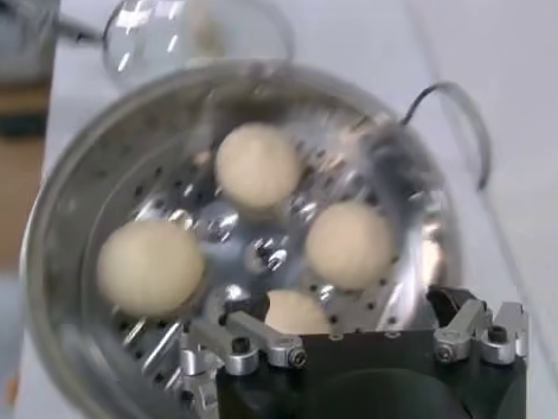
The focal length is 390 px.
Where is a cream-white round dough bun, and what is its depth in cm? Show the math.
Location: (152, 260)
Edges: (151, 220), (151, 316)
Apparent span = 316 - 220 = 96 px
True span ≈ 7.2 cm
Distance from the camera = focal length * true span / apparent span = 390 * 7.2 / 96 = 29.2 cm
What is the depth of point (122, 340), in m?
0.291
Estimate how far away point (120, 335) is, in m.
0.292
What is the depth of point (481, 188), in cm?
60.2
